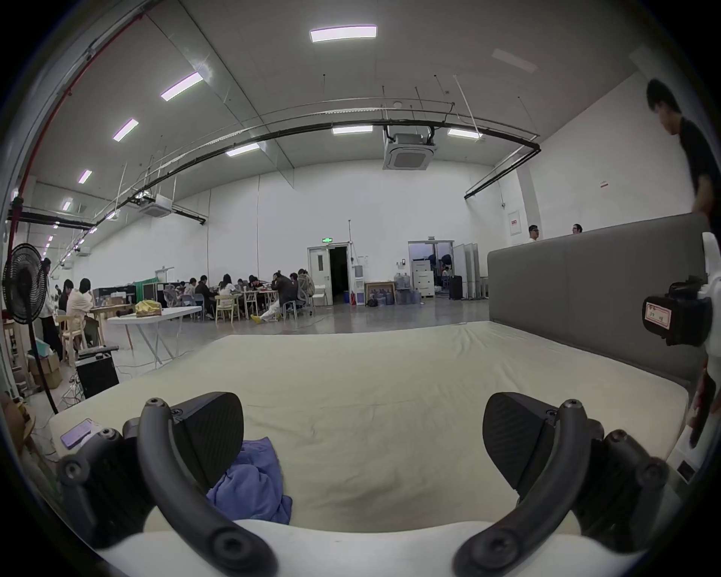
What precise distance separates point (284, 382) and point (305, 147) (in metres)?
7.330

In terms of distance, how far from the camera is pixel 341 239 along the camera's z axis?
719.6 cm

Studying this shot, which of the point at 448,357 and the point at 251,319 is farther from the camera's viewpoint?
the point at 251,319

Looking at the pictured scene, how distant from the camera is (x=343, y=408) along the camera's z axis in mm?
544

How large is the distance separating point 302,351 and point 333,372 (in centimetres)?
33.7

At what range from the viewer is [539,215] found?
5691mm

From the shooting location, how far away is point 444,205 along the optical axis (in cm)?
708.1

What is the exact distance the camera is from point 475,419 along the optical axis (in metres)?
0.416

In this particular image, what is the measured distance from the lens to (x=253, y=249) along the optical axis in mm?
7207

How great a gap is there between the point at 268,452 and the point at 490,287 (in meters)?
1.563

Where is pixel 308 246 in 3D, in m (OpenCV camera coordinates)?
(-1.809, -1.496, 7.211)

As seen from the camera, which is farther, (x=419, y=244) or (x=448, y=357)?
(x=419, y=244)

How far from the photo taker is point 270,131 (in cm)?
459.0

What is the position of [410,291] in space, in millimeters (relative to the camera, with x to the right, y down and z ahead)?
(1563, 68, 6589)

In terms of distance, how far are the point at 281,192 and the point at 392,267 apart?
495.5 centimetres

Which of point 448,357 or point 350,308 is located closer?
point 448,357

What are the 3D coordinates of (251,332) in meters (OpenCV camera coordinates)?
(-2.161, 0.863, 3.837)

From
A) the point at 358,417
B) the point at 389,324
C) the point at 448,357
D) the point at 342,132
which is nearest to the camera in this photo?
the point at 358,417

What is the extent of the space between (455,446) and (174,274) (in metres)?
11.040

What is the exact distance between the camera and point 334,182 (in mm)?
7067

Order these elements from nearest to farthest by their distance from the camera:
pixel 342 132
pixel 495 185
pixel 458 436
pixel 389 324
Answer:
pixel 458 436 < pixel 389 324 < pixel 342 132 < pixel 495 185

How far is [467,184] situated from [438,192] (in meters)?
1.345

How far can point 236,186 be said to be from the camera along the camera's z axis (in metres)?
7.084
